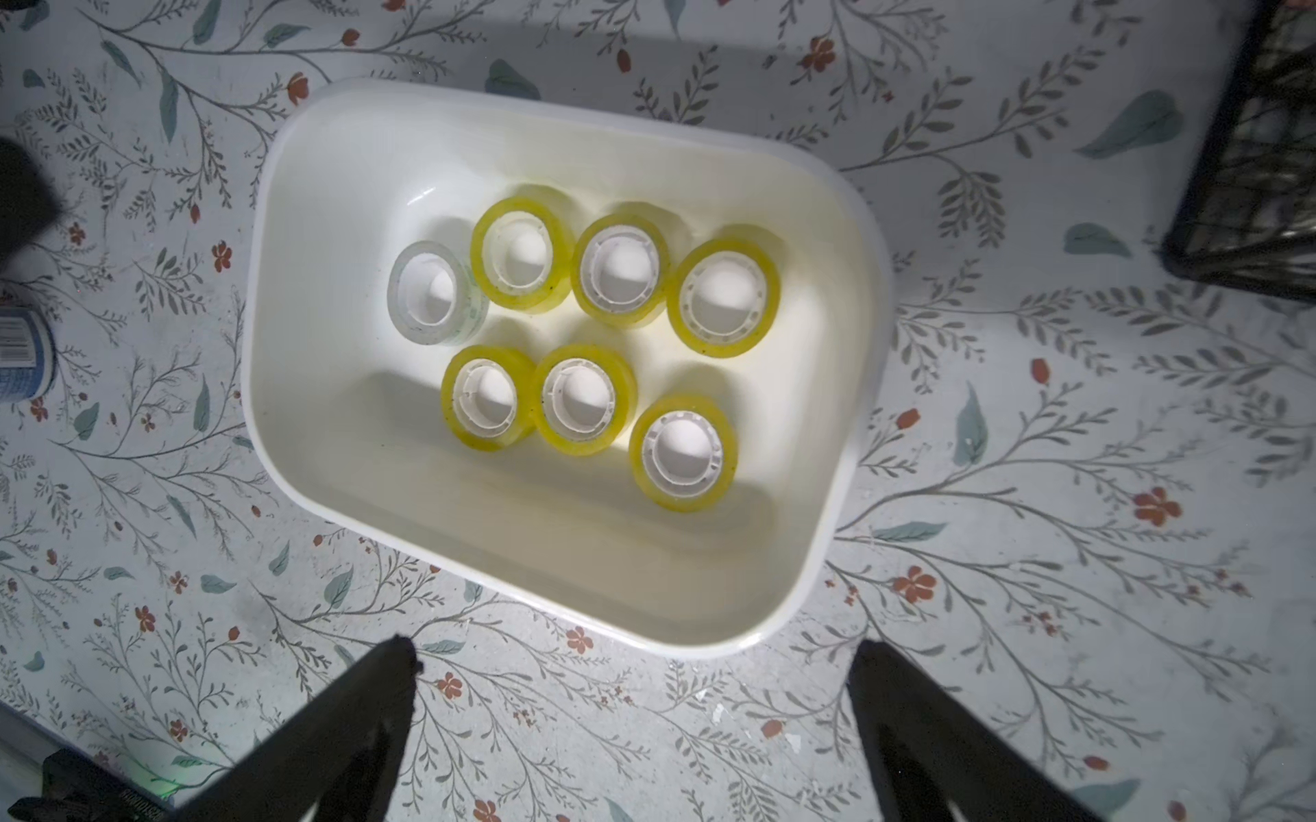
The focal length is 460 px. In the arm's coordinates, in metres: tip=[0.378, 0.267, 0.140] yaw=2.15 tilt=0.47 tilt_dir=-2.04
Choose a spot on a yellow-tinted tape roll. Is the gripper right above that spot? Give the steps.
Yellow-tinted tape roll: at (486, 395)
Where the gripper would land: (705, 513)
Gap right in the image ~ -0.117 m
Gap up in the image ~ 0.046 m
Image right, in the arm's axes = (cos(yaw), sin(yaw)) = (cos(2.15), sin(2.15)) = (-0.547, 0.837)
Image up, in the arm's axes = (-sin(yaw), cos(yaw)) = (-0.837, -0.547)
Move = gap right * image right + gap up * image up = -0.117 * (-0.547, 0.837) + 0.046 * (-0.837, -0.547) = (0.025, -0.123) m
Target = tip + move = (0.378, 0.267) + (0.025, -0.123) = (0.403, 0.144) m
Length of the move = sqrt(0.025**2 + (-0.123)**2) = 0.126 m
Lined up (within 0.02 m)? 0.126 >= 0.02, so no
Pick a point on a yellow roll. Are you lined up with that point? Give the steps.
Yellow roll: at (523, 244)
Where the gripper would land: (705, 513)
Gap right in the image ~ -0.093 m
Gap up in the image ~ 0.117 m
Image right, in the arm's axes = (cos(yaw), sin(yaw)) = (cos(2.15), sin(2.15)) = (-0.547, 0.837)
Image up, in the arm's axes = (-sin(yaw), cos(yaw)) = (-0.837, -0.547)
Move = gap right * image right + gap up * image up = -0.093 * (-0.547, 0.837) + 0.117 * (-0.837, -0.547) = (-0.047, -0.142) m
Target = tip + move = (0.378, 0.267) + (-0.047, -0.142) = (0.331, 0.125) m
Length of the move = sqrt((-0.047)**2 + (-0.142)**2) = 0.150 m
Lined up (within 0.02 m)? 0.150 >= 0.02, so no
